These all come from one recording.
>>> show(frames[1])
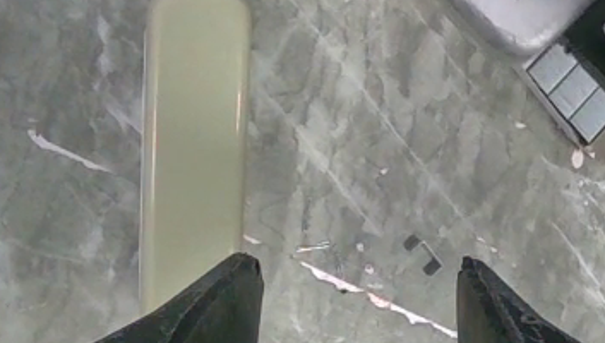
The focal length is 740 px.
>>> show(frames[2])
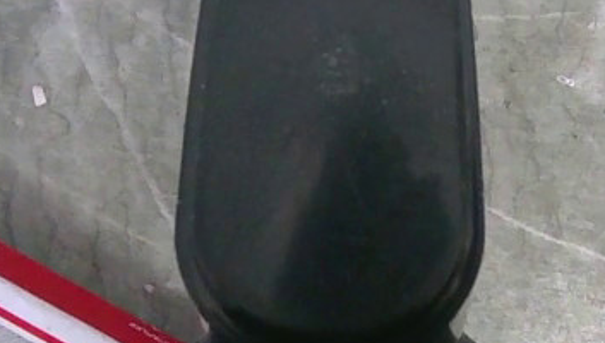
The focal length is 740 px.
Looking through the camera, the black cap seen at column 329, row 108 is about 7 cm away.
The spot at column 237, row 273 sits 7 cm from the camera.
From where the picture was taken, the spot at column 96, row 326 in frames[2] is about 15 cm away.
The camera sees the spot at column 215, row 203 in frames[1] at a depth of 21 cm.
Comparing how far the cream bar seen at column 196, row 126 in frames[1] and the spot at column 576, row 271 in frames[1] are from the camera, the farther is the spot at column 576, row 271 in frames[1].
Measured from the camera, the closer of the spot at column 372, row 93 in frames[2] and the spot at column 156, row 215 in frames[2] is the spot at column 372, row 93 in frames[2].
